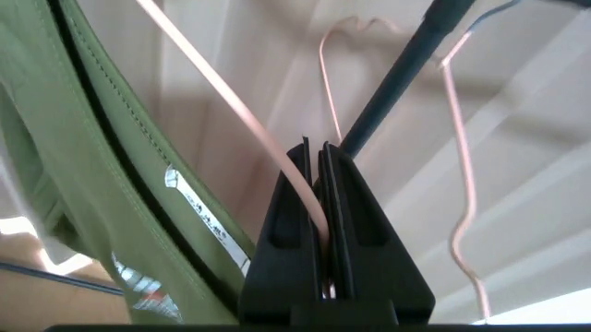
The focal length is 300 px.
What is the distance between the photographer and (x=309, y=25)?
382mm

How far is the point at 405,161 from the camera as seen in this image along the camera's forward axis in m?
0.566

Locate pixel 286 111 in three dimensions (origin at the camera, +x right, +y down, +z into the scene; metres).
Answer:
(-0.013, -0.091, 0.487)

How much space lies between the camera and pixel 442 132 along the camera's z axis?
51.0cm

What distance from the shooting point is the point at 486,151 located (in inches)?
21.12

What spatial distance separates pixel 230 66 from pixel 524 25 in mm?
395

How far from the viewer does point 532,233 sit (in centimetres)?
65.3

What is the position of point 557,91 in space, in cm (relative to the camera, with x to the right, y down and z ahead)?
(39.3, -11.3, 44.1)

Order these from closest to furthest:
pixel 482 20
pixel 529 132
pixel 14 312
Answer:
pixel 482 20 → pixel 529 132 → pixel 14 312

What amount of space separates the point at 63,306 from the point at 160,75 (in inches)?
30.53

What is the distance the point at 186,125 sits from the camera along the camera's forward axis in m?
0.536

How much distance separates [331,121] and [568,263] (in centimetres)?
65.9

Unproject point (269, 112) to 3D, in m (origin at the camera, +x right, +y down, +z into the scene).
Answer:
(-0.043, -0.090, 0.495)

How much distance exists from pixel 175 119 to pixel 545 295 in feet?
3.321

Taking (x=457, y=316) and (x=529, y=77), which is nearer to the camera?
(x=529, y=77)

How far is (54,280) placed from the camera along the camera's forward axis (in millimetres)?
841

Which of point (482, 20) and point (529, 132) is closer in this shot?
point (482, 20)

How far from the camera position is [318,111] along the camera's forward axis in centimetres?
48.0

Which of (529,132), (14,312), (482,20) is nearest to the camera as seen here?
(482,20)

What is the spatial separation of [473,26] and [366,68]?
5.40 inches

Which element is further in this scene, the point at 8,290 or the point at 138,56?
the point at 8,290

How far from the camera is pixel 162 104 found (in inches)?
19.90

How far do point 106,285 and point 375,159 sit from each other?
872 millimetres
